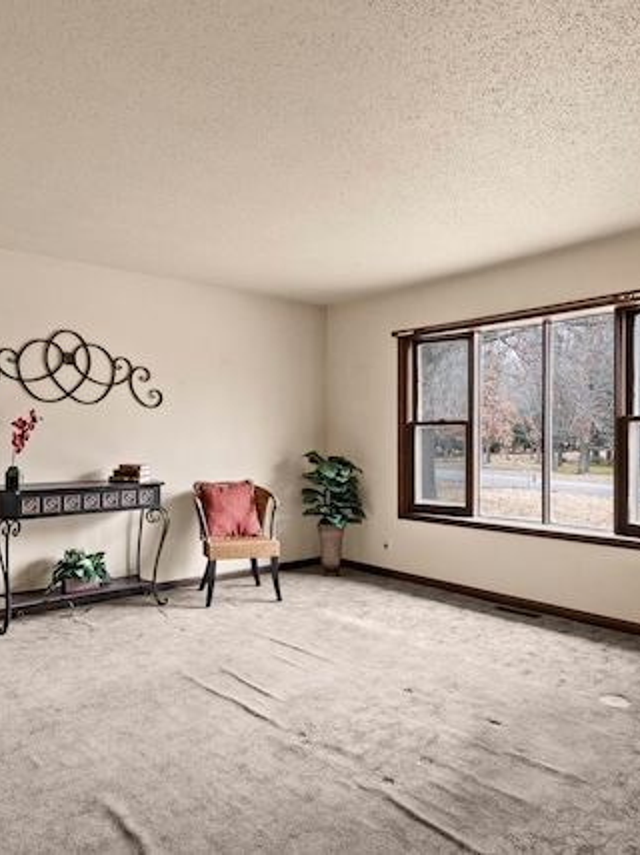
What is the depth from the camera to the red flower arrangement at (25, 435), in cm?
429.9
